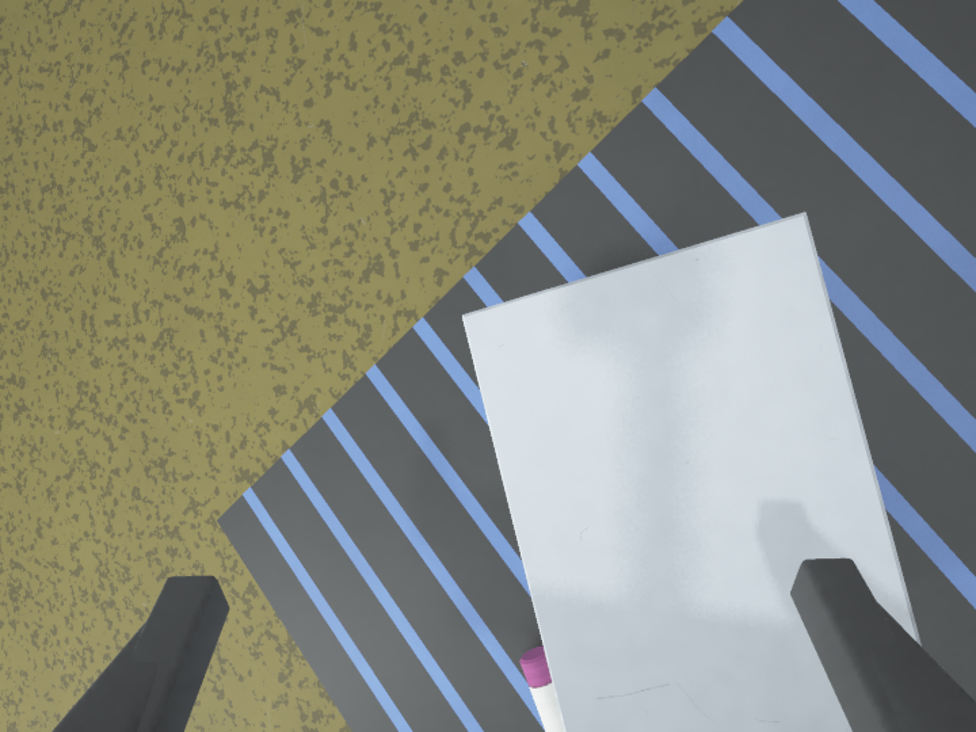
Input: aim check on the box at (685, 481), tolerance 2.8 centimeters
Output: Nope.
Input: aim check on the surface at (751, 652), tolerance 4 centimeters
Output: Nope.
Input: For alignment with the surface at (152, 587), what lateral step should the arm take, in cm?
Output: Left: 18.6 centimeters.
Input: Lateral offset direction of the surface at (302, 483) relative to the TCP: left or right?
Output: Left.
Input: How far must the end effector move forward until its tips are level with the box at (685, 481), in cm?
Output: 3.8 centimeters.
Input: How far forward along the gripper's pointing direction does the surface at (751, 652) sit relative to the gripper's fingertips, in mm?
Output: 13 millimeters.
